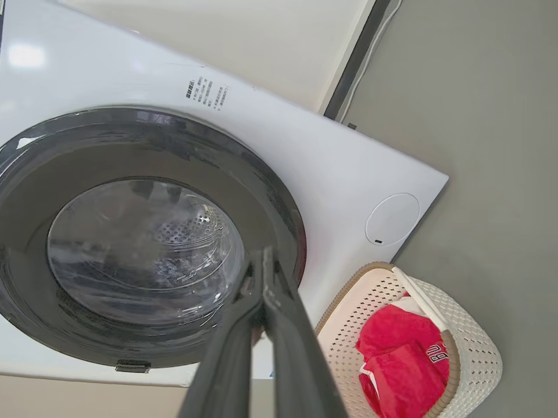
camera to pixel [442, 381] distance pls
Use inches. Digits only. 16.0
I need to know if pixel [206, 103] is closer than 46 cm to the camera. yes
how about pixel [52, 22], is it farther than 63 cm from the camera no
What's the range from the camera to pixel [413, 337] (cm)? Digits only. 47.1
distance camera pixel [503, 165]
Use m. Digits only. 0.481
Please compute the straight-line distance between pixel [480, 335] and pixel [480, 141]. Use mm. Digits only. 331
